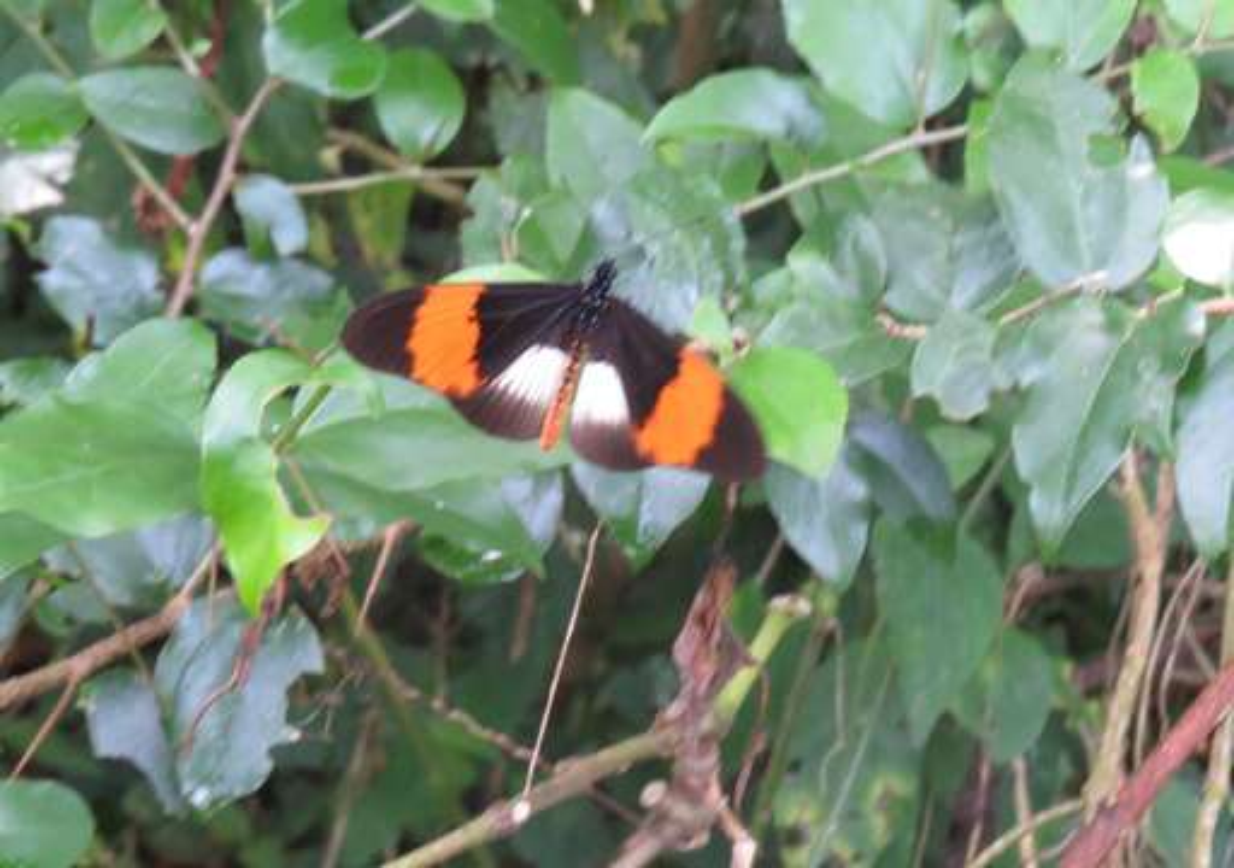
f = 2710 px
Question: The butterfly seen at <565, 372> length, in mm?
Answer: Looks like 67 mm.

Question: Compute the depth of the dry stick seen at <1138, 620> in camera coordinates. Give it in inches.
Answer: Somewhere near 20.7 in.

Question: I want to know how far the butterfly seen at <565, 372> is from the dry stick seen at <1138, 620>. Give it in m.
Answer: Approximately 0.145 m.

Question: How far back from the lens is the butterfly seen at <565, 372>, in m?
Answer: Maybe 0.442 m.

